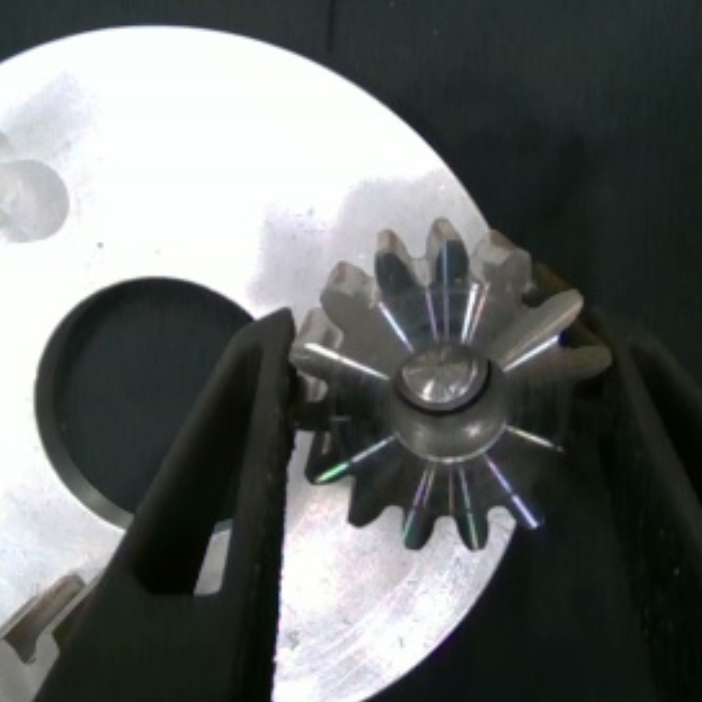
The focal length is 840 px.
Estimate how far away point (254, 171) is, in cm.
14.6
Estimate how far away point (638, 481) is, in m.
0.096
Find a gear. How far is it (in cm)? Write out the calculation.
Pixel: (437, 365)
Opposite edges: (381, 513), (502, 239)
Span in the image = √((502 − 381)² + (513 − 239)²) = 300 px
Physical span ≈ 3.9 cm
Distance = focal length × physical span ÷ span in the image = 840 × 3.9 ÷ 300 = 10.9 cm
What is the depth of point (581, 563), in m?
0.161
